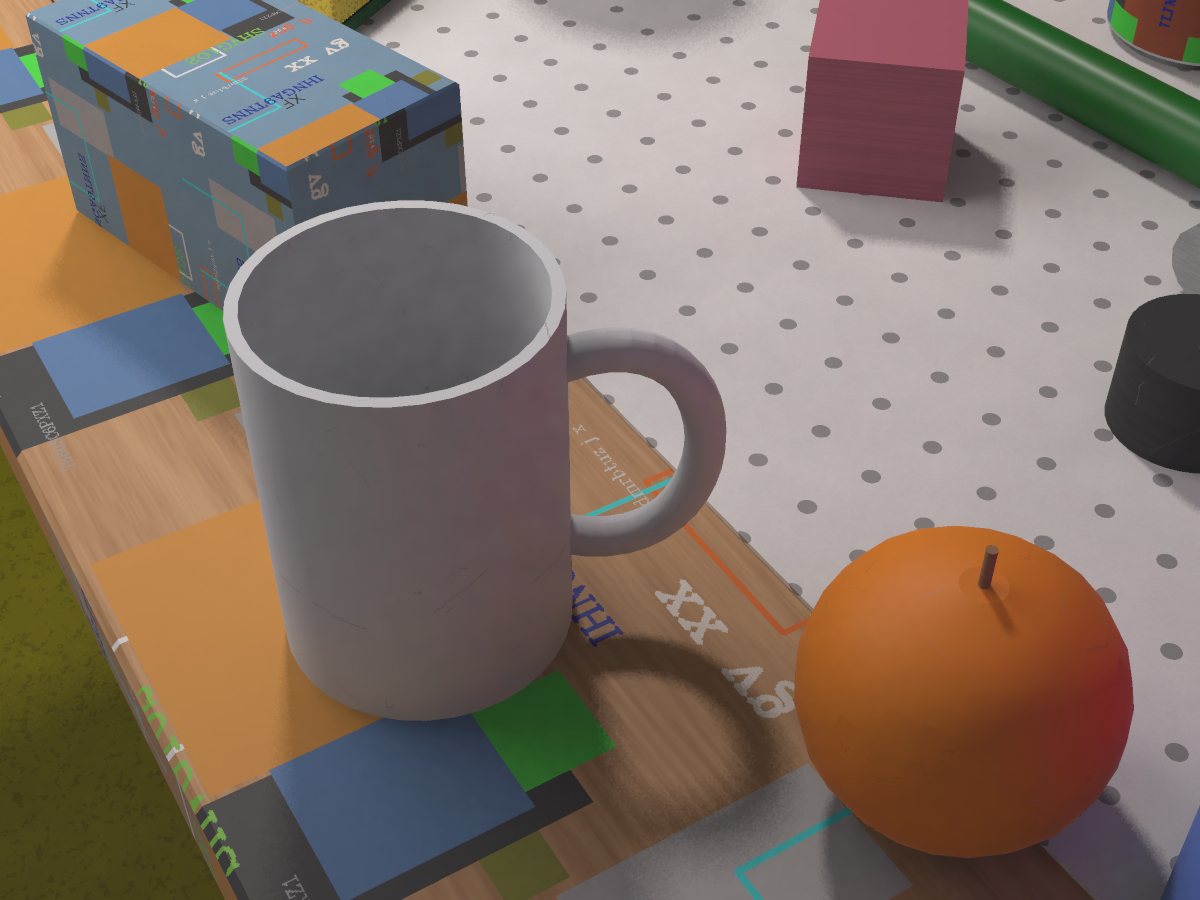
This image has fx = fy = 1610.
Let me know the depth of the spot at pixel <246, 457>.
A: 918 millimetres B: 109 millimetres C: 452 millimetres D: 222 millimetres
C
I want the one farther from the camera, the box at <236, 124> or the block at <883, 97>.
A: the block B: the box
A
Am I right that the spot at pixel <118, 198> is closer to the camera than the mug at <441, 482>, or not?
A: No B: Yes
A
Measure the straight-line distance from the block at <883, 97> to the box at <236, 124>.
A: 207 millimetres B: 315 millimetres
A
